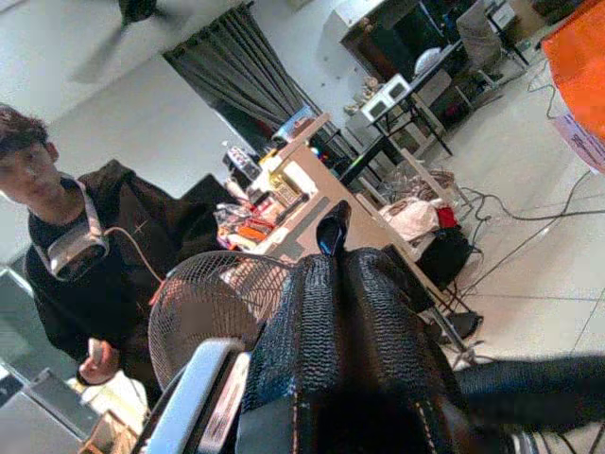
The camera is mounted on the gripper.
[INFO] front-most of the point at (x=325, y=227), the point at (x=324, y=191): the point at (x=325, y=227)
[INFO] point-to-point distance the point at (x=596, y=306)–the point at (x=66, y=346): 143.8 centimetres
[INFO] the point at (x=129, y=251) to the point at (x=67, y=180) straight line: 22.3 centimetres
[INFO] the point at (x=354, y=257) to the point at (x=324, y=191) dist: 144.0 centimetres
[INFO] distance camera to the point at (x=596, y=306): 107.8 centimetres
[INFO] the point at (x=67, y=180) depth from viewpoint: 90.3 centimetres
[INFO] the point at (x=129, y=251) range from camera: 91.1 centimetres
